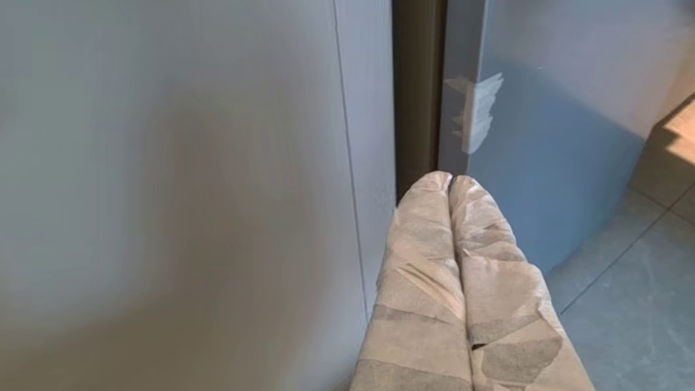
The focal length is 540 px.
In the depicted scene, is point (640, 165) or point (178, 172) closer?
point (178, 172)

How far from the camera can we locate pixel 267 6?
42.9 cm

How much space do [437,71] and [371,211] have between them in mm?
201

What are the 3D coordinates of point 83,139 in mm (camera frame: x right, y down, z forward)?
(-179, -38, 390)

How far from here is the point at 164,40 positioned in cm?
38.9

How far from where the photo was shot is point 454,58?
1.790ft

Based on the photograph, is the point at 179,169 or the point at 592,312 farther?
the point at 592,312

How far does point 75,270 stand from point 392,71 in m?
0.347

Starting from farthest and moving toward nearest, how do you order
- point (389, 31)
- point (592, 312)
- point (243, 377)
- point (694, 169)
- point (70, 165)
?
point (694, 169) → point (592, 312) → point (243, 377) → point (389, 31) → point (70, 165)

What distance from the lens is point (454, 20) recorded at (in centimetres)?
52.1

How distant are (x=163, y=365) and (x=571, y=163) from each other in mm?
647

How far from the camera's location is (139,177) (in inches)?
17.13

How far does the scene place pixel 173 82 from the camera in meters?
0.411

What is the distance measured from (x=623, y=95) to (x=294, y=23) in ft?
1.977

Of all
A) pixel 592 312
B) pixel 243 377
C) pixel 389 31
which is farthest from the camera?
pixel 592 312

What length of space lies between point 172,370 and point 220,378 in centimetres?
8.6

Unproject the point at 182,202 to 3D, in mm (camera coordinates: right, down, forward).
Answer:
(-140, 7, 476)

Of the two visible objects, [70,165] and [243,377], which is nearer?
[70,165]

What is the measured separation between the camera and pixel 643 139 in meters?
1.047

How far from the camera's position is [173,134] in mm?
434

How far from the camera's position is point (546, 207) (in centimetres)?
86.8

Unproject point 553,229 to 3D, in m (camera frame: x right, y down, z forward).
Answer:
(0.378, 0.061, 0.966)

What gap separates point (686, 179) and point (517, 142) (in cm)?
94.0
